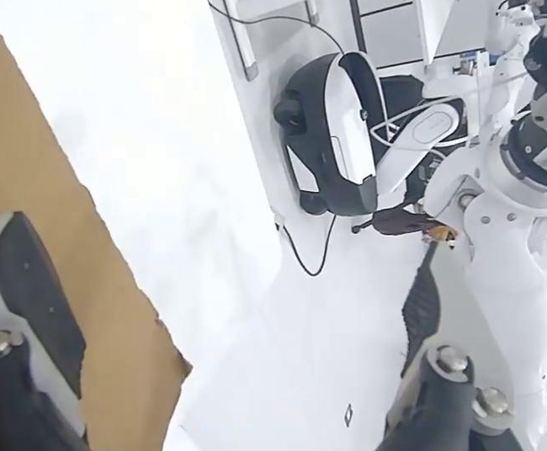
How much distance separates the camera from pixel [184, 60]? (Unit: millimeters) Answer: Close to 388mm.
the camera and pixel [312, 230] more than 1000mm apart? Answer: Yes.
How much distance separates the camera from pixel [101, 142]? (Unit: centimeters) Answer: Somewhere near 30.2cm.
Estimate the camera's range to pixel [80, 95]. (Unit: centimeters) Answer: Close to 28.3cm.
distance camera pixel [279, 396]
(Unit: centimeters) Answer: The depth is 194.5cm.
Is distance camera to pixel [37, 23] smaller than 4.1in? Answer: No.
